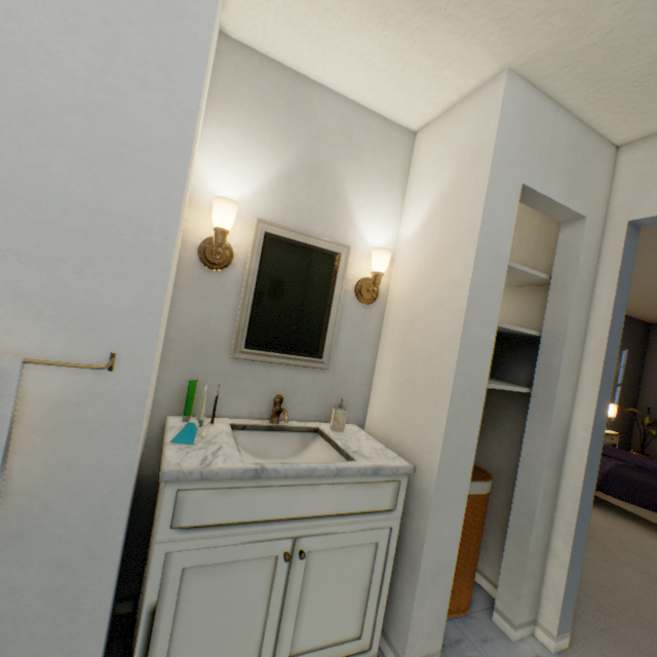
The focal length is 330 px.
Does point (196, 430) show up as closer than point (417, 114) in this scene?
Yes

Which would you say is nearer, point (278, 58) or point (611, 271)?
point (278, 58)

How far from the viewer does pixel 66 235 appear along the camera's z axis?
78cm

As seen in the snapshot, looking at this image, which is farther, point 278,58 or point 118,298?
point 278,58

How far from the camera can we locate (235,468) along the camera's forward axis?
1.04 metres

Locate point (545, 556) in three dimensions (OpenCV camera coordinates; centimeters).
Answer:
(110, 116, 167)

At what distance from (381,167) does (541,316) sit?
1.23 m

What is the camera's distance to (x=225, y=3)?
127cm

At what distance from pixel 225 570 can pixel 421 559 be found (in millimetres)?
766

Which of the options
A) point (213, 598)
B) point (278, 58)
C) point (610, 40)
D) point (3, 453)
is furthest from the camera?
point (278, 58)

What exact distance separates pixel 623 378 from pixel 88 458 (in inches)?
307

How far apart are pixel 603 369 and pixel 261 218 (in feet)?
5.85

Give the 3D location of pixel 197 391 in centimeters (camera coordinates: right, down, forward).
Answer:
(-58, 28, 146)

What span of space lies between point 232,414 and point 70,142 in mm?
1137

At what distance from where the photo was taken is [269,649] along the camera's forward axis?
1.14m

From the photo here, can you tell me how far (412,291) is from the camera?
165 cm

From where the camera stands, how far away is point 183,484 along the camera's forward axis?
3.24 ft

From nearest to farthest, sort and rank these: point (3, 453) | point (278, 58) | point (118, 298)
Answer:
point (3, 453) → point (118, 298) → point (278, 58)

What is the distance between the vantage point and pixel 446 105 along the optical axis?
1588 millimetres

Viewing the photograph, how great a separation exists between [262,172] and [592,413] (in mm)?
1938

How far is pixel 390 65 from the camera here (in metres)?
1.41

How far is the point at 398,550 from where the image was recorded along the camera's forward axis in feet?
4.73

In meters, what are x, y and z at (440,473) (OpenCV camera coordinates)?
(0.46, 0.59, 1.33)
